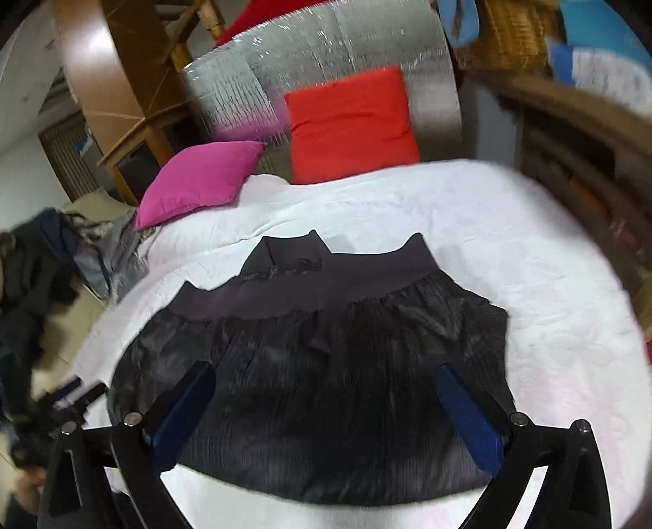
Point column 140, row 166 vs point column 178, row 184: is the first one farther from the camera?
yep
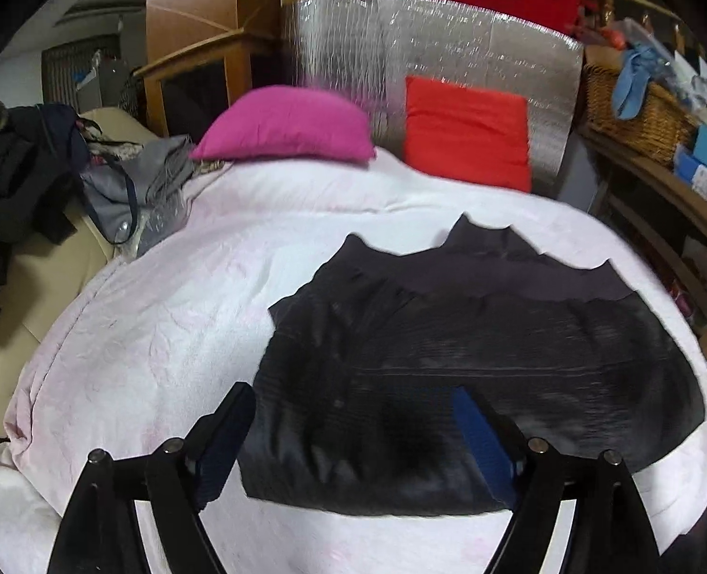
Point column 140, row 271 vs point column 230, row 302: is the first one farther from the camera?
yep
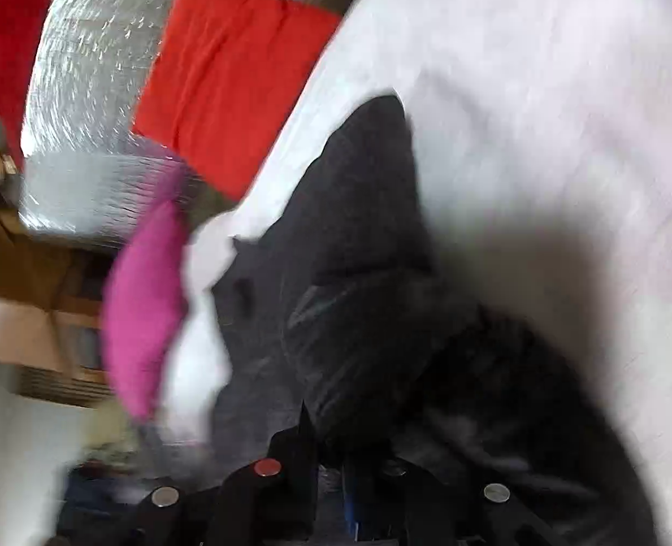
Point column 554, row 349 vs point column 48, row 375: is the first one farther from the camera?
nope
